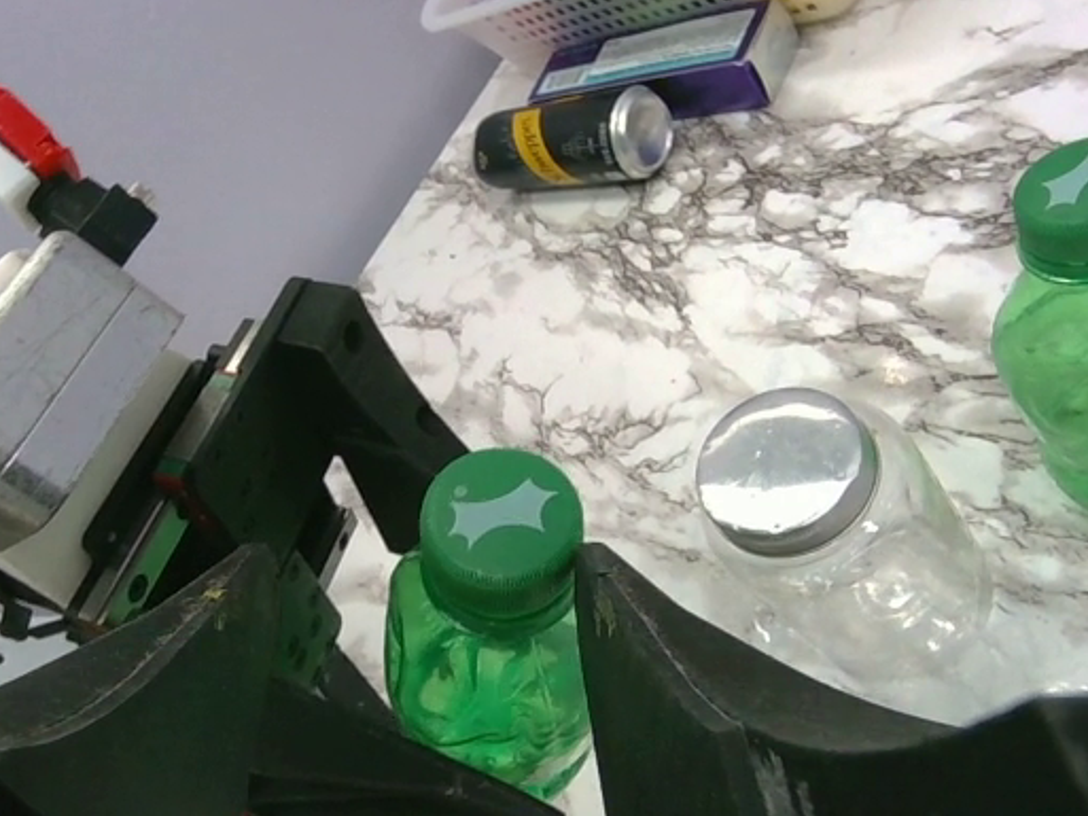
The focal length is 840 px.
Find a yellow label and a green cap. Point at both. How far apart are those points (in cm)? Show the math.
Yellow label: pixel (529, 143), depth: about 56.9 cm
Green cap: pixel (1072, 202), depth: about 19.5 cm
Offset in the image plane: about 18.2 cm
Depth offset = 56.9 - 19.5 = 37.4 cm
Total distance = sqrt(offset in the image plane^2 + depth offset^2) = sqrt(18.2^2 + 37.4^2) = 41.6 cm
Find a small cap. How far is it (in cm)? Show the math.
Pixel: (787, 463)
Edge pixels: (723, 534), (847, 409)
Size in pixels = sqrt((847 - 723)^2 + (534 - 409)^2) = 176 px
Actual size: about 5.2 cm
Distance from the camera = focal length * actual size / size in pixels = 840 * 5.2 / 176 = 24.8 cm
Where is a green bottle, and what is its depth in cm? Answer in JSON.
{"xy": [501, 558], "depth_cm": 14.7}
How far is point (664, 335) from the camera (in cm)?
48.2
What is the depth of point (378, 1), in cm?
71.5
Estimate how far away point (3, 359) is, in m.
0.114
